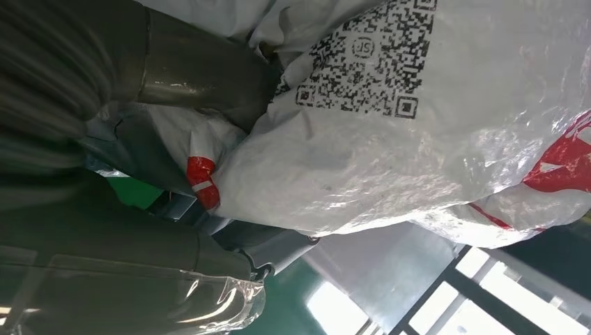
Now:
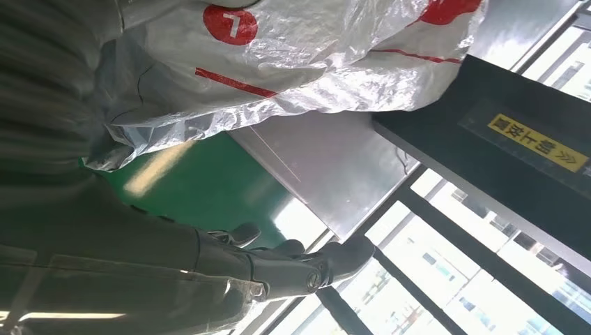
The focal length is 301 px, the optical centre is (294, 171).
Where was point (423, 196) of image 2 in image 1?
[471, 277]
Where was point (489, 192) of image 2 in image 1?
[576, 291]
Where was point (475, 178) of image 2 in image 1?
[552, 272]
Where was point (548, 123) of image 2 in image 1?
out of view
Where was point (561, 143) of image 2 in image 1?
out of view
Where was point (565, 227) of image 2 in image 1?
out of view
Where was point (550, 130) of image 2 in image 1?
out of view
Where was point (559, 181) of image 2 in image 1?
out of view
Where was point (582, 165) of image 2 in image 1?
out of view
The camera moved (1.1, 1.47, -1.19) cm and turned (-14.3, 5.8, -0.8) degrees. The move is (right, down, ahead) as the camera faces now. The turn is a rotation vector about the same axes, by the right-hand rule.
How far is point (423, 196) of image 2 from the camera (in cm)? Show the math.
Match in image 1: (471, 277)
Lens distortion: small
Corrected for the turn = (471, 277) rotated by (14.3, -5.8, 0.8) degrees = (423, 197)
Shift in y = 197 − 196 = 1 px, too small to triangulate
Estimated depth ≈ 285.2 cm
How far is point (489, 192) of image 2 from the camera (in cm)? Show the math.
Match in image 1: (576, 291)
Lens distortion: small
Corrected for the turn = (576, 291) rotated by (14.3, -5.8, 0.8) degrees = (508, 207)
Shift in x = 508 − 489 = 19 px
Pixels from centre = 508 − 294 = 214 px
Depth = (focal length × move right − pixels from centre × move ahead) ÷ shift = (301 × 1.1 − 214 × (-1.19)) ÷ 19 = (331.1 − (-254.66)) ÷ 19 = 585.76 ÷ 19 = 30.8 cm
